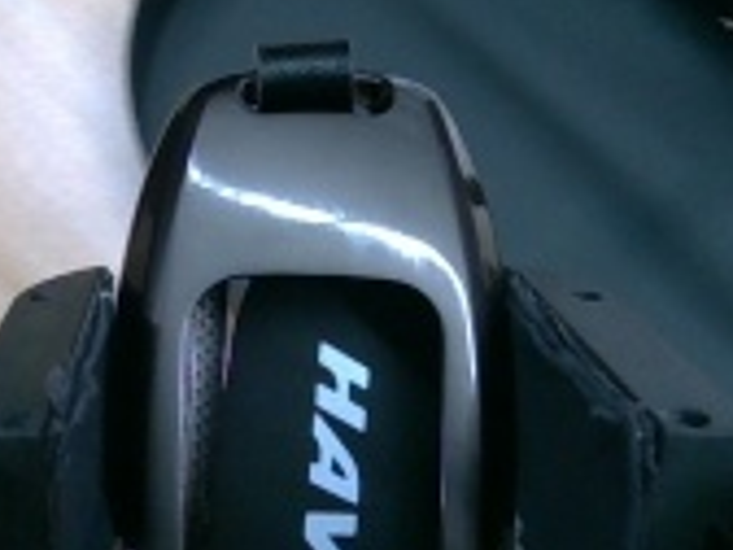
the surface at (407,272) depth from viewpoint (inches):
3.5
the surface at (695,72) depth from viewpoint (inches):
10.6
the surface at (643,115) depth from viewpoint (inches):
10.4
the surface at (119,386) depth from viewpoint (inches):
3.5
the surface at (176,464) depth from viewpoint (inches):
3.4
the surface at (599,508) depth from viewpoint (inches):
3.0
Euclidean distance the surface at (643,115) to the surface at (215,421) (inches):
8.1
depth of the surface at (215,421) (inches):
3.4
